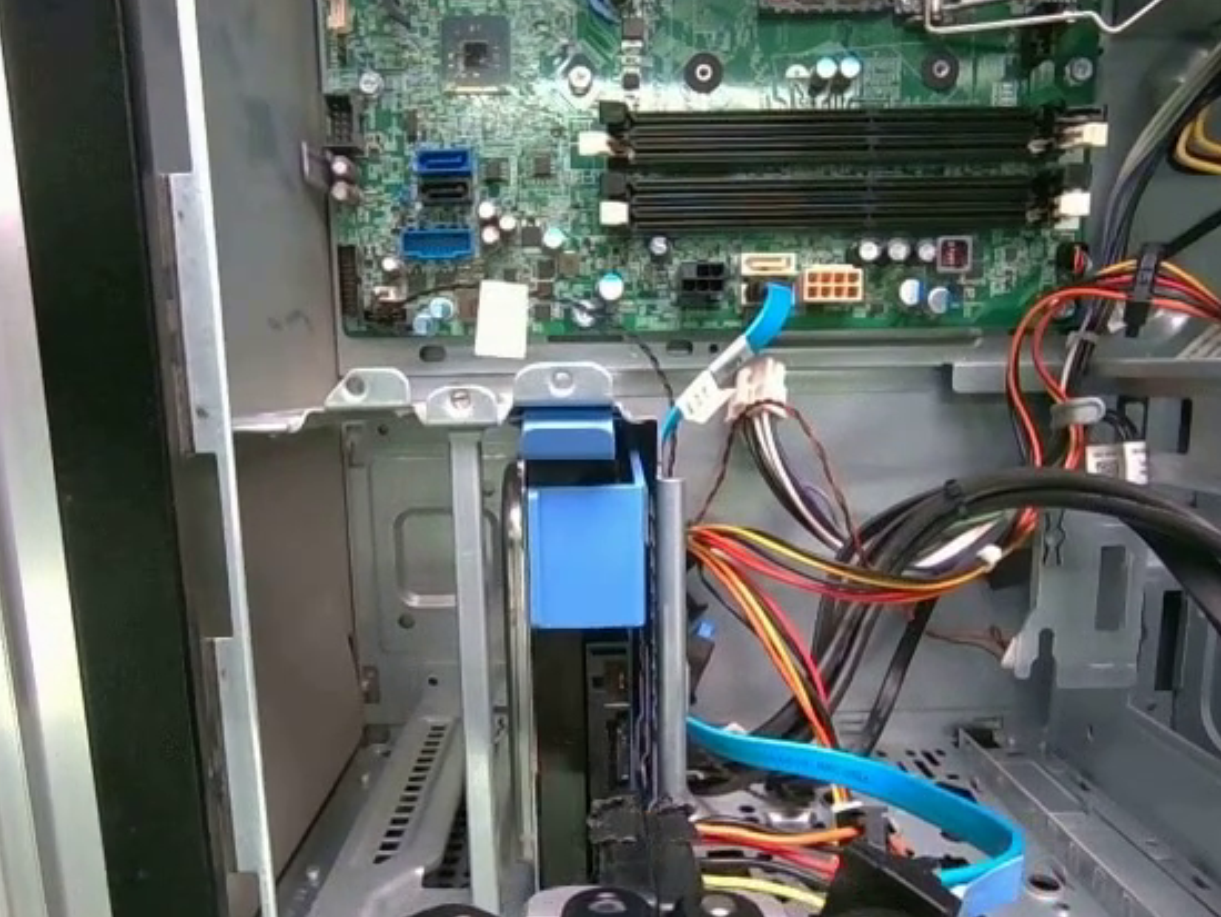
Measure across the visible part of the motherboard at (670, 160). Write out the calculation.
Physical size ≈ 23.7 cm
Edges: (327, 160), (1088, 160)
Size in the image = 1088 - 327 = 761 px
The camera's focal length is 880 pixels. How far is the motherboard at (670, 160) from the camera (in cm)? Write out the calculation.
Depth = focal length · physical size / size in the image = 880 · 23.7 / 761 = 27.4 cm
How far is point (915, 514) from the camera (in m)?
0.264
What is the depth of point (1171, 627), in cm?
31.2
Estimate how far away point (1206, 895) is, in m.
0.232
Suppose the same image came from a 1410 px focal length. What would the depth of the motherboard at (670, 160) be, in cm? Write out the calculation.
Depth = focal length · physical size / size in the image = 1410 · 23.7 / 761 = 43.9 cm
